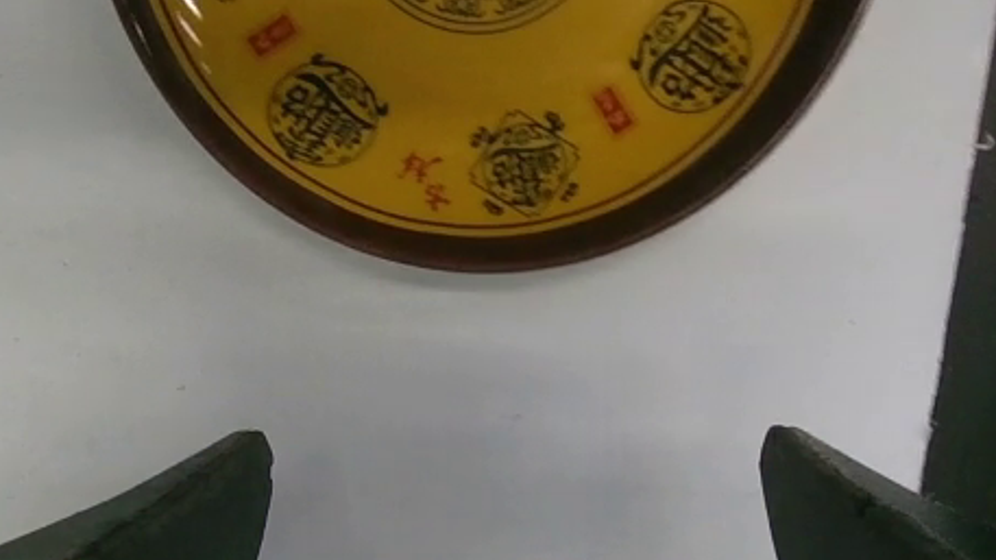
Counting only the direction the gripper points, the yellow round saucer at pixel (513, 81) is ahead of the jaw tips by 2.8 in.
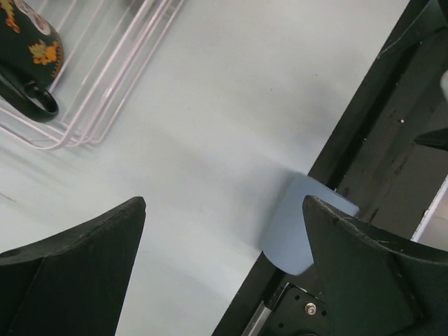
Counting only the direction the gripper points, the dark mug at pixel (31, 50) is ahead of the jaw tips by 7.6 in.
